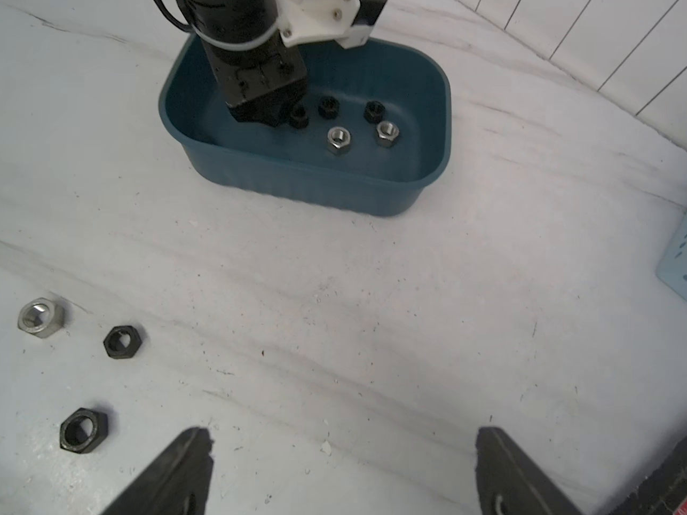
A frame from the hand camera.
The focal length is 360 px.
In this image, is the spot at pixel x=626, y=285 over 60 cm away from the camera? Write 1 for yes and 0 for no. 0
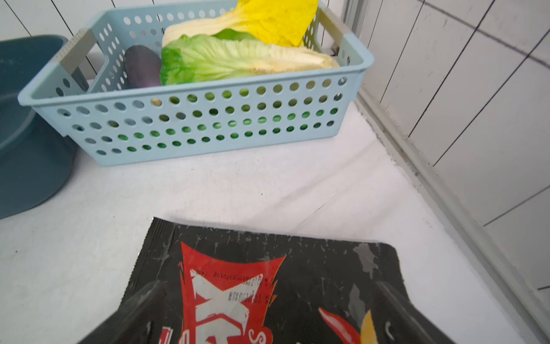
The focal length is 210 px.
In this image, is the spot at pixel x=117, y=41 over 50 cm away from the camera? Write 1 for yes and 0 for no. 0
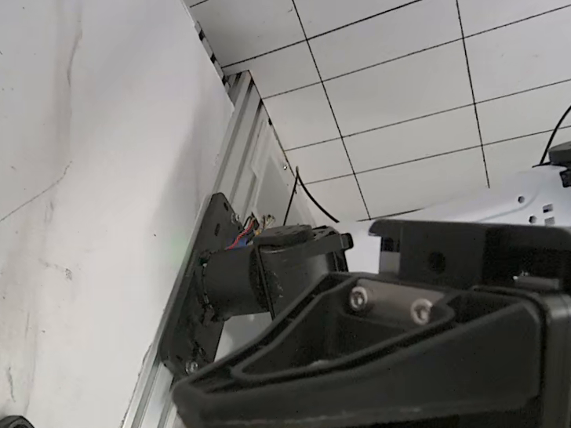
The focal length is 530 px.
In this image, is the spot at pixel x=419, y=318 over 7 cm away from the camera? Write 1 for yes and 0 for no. 1
